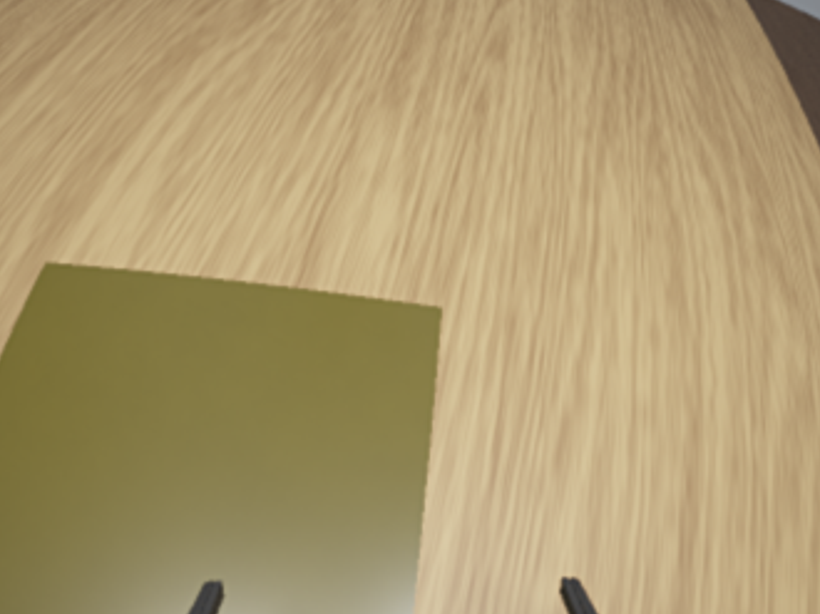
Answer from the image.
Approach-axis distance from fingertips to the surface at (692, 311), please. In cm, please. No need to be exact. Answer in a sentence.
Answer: Only counting the approach direction, the surface at (692, 311) is forward of the fingertip plane by 22 centimetres.
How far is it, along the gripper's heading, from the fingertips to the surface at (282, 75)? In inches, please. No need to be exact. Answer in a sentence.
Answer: The along-axis distance from the fingertips to the surface at (282, 75) works out to 15 inches.
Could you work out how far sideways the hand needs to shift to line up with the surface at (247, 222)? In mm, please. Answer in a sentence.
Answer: To be in line with the surface at (247, 222), the fingertips should slide 88 millimetres to the left.
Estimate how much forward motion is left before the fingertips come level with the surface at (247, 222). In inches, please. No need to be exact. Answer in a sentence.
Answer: The fingertips would come level with the surface at (247, 222) after a forward move of 10 inches.
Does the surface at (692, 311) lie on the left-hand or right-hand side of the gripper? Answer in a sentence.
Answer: With respect to the fingers, the surface at (692, 311) is located on the right.
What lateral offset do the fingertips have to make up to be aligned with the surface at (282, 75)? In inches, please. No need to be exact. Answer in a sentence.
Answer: The TCP must translate sideways to align with the surface at (282, 75), by 3 inches to the left.
